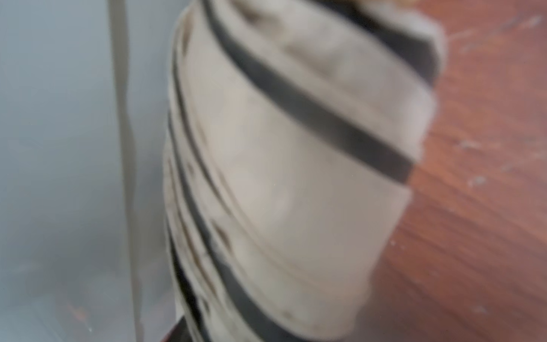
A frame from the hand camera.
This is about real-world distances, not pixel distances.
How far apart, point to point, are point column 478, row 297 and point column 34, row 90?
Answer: 0.120 m
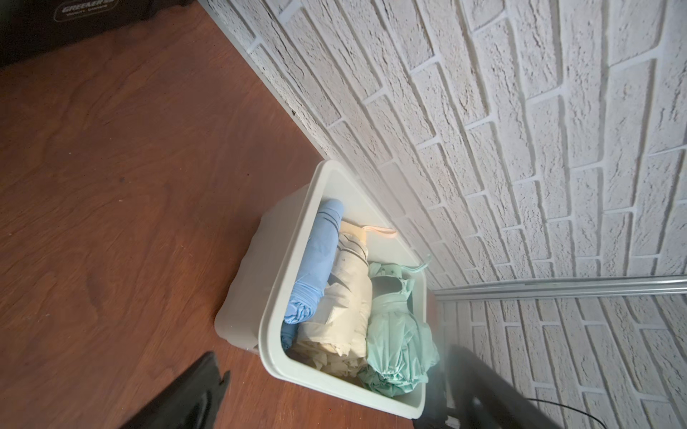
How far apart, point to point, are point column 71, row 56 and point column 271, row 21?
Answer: 0.268 m
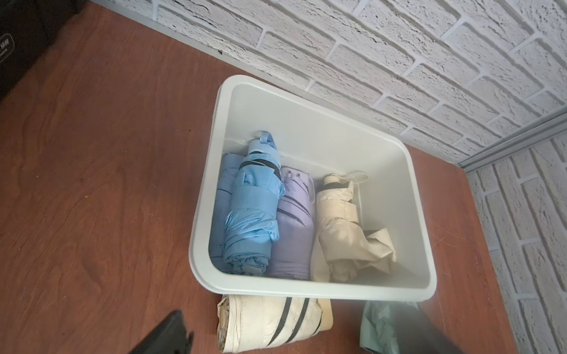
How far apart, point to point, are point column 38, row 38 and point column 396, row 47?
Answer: 0.557 m
